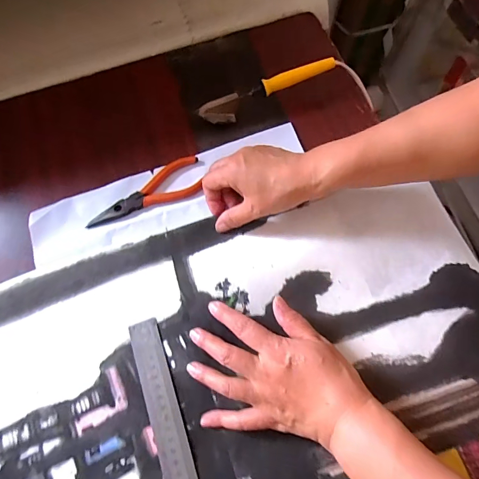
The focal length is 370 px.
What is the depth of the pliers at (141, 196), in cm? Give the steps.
Opposite edges: (86, 225), (201, 179)
True size across the line of sight ≈ 14.9 cm
Size in the image = √((201 - 86)² + (225 - 179)²) = 124 px
Distance = focal length × true size / size in the image = 370 × 14.9 / 124 = 44.5 cm
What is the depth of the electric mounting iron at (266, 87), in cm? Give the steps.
Opposite edges: (201, 118), (336, 61)
True size across the line of sight ≈ 18.5 cm
Size in the image = √((336 - 201)² + (118 - 61)²) = 147 px
Distance = focal length × true size / size in the image = 370 × 18.5 / 147 = 46.6 cm
